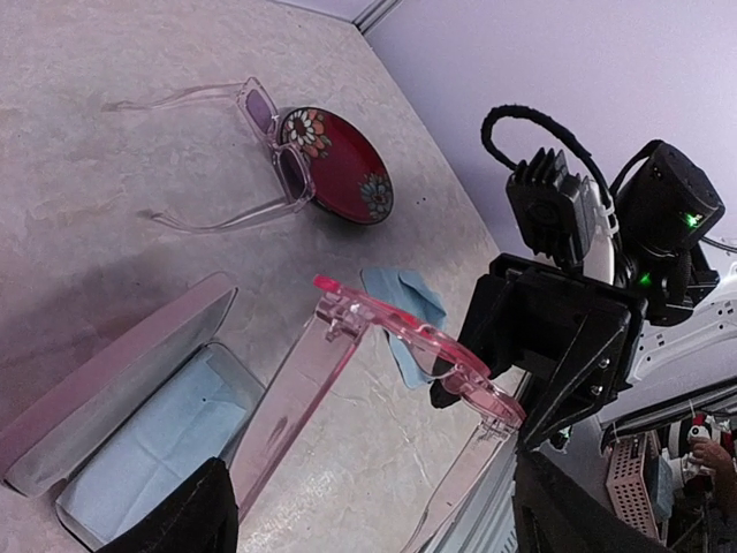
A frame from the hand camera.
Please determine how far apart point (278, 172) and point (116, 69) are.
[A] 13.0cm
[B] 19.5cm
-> B
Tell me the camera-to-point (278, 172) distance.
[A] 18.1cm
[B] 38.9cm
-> B
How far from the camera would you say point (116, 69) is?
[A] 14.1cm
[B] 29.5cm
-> B
